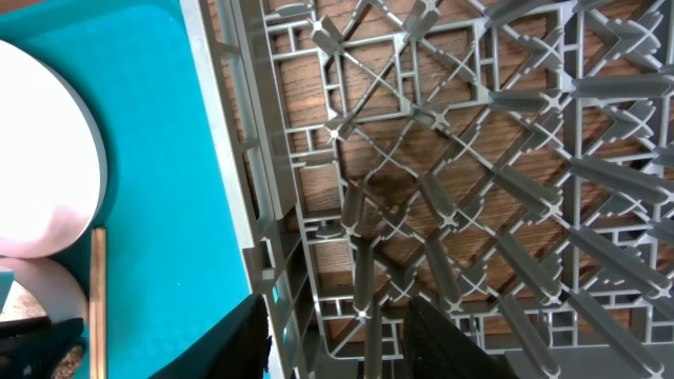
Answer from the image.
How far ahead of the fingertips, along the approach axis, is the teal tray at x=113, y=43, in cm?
Ignoring sideways offset, the teal tray at x=113, y=43 is ahead of the fingertips along the approach axis by 21.4 cm.

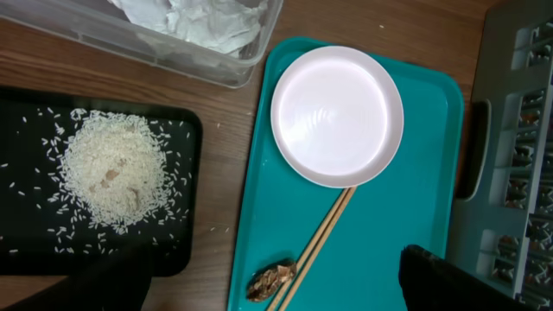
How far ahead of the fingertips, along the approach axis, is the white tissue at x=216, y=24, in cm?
Ignoring sideways offset, the white tissue at x=216, y=24 is ahead of the fingertips along the approach axis by 27.8 cm.

